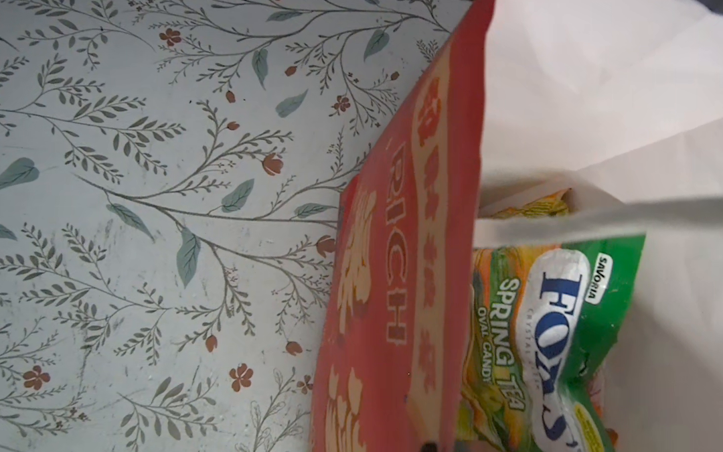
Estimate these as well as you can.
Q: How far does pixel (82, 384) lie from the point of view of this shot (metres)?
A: 0.343m
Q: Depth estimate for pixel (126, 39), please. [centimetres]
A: 38.7cm
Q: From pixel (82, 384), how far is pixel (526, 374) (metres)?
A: 0.295m
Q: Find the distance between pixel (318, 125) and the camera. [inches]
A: 14.9in
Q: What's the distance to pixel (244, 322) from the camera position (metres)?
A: 0.352m
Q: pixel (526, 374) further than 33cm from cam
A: no
